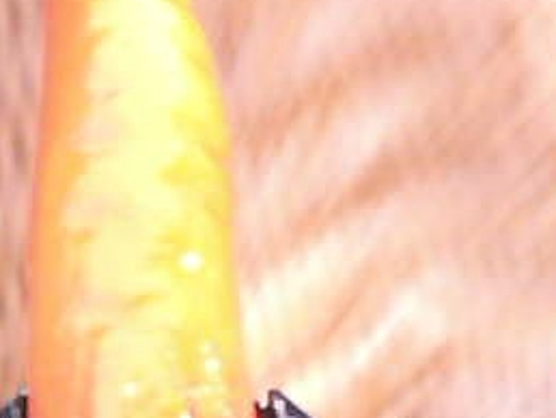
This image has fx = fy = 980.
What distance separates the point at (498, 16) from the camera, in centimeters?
21.4 centimeters
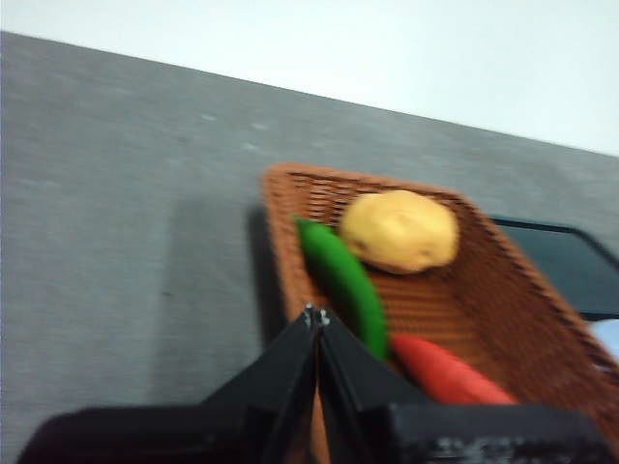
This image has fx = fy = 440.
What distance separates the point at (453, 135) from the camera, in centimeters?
81.5 centimeters
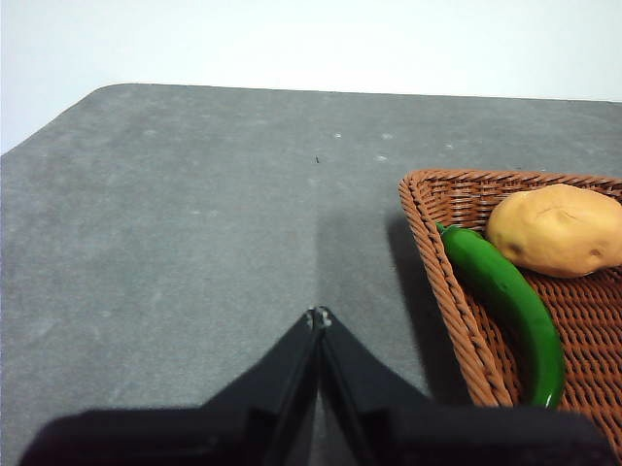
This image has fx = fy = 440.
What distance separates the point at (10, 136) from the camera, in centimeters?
76.2 centimeters
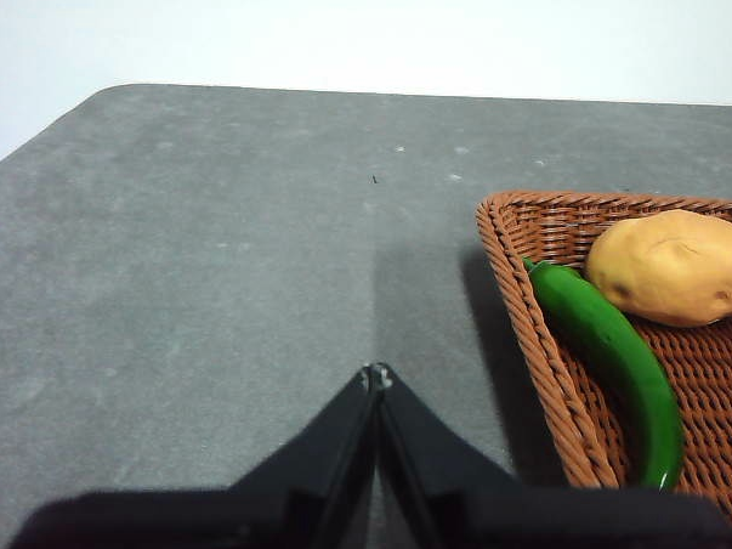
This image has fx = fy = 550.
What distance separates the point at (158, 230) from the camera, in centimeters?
42.2 centimeters
